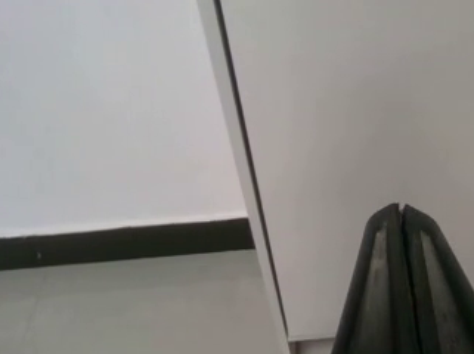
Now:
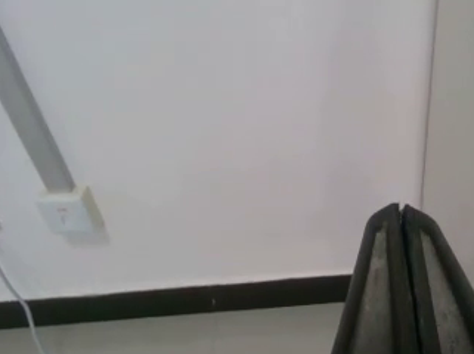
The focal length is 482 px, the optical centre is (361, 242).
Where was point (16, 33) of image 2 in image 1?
out of view
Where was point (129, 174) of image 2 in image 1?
out of view
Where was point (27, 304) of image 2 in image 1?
out of view
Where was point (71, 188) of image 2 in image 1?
out of view
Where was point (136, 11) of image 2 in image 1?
out of view
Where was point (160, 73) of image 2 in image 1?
out of view
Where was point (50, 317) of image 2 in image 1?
out of view
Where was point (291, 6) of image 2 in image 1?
out of view
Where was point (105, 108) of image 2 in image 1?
out of view
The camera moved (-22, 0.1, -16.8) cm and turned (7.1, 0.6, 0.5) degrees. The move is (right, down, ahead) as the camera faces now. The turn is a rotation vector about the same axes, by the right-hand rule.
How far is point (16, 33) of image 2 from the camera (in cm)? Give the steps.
Same point in image 1: out of view, so can't triangulate
Depth by eye ≈ 54.6 cm
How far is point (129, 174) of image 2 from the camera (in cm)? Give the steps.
Same point in image 1: out of view, so can't triangulate
Depth by eye ≈ 66.8 cm
